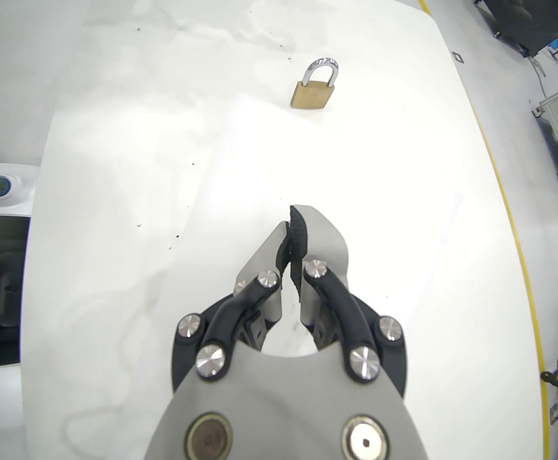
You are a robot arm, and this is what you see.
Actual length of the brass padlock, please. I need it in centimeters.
6.0 centimetres
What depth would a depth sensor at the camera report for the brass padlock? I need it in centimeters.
24.4 centimetres
